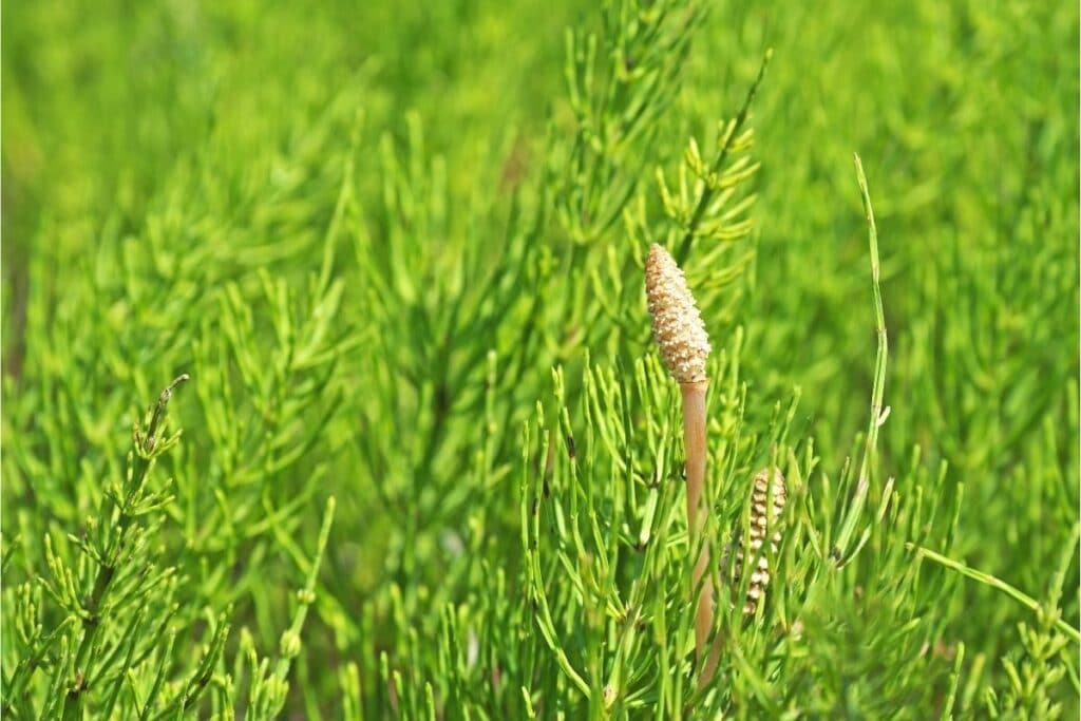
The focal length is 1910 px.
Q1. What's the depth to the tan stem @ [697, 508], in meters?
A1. 0.455 m

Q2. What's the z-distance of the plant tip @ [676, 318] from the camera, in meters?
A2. 0.454 m

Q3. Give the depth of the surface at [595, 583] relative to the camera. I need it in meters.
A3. 0.461 m

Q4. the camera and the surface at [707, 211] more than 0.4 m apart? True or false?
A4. True

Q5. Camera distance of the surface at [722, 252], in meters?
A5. 0.595 m

